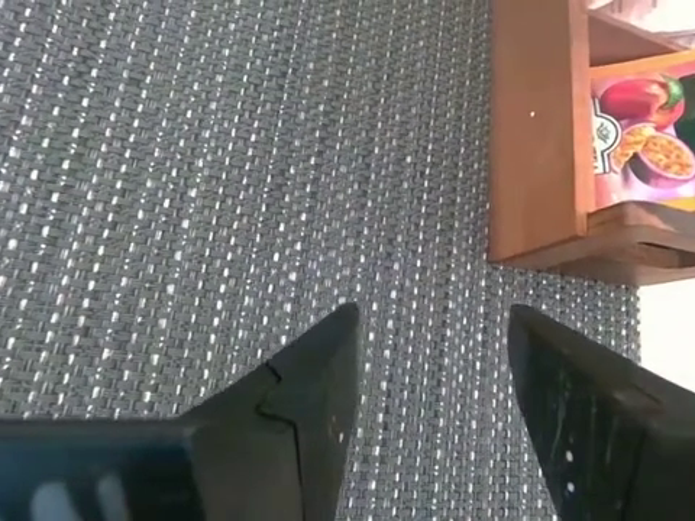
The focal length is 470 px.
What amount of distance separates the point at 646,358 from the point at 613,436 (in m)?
0.153

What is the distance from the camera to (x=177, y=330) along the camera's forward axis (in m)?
0.138

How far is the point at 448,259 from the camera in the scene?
0.169 m

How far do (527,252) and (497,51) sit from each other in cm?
9.0

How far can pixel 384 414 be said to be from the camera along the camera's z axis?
0.150m

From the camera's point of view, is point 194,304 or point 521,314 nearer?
point 521,314

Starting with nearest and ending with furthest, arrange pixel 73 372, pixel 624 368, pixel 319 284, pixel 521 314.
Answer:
1. pixel 624 368
2. pixel 521 314
3. pixel 73 372
4. pixel 319 284

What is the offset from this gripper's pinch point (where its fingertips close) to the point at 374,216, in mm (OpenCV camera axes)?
(-10, -34, 56)

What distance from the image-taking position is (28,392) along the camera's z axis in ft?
0.411

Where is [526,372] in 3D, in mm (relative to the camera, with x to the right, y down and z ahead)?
(36, 22, 91)

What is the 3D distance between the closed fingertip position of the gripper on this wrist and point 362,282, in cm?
5.3

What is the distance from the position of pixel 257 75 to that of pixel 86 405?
0.113 metres

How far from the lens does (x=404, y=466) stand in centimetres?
14.8

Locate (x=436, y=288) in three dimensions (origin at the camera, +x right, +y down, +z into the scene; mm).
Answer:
(32, 10, 165)

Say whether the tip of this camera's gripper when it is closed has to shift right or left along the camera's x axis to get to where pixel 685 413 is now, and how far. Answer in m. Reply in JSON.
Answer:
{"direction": "right", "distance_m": 0.025}

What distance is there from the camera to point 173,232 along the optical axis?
0.473 ft

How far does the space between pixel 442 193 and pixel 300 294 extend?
6.6 cm

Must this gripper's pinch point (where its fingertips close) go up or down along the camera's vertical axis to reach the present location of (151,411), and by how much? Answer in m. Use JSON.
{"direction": "down", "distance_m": 0.022}

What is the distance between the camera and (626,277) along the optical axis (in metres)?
0.177

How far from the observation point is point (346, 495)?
0.142 meters

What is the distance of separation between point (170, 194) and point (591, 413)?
0.127 m

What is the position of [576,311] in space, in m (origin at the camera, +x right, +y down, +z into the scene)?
(0.092, 0.021, 0.181)

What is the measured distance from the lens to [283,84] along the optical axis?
165 millimetres

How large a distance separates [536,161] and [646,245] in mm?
44

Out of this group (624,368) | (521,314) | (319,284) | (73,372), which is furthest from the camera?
(319,284)

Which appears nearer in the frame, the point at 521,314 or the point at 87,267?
the point at 521,314

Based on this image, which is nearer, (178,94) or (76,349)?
(76,349)
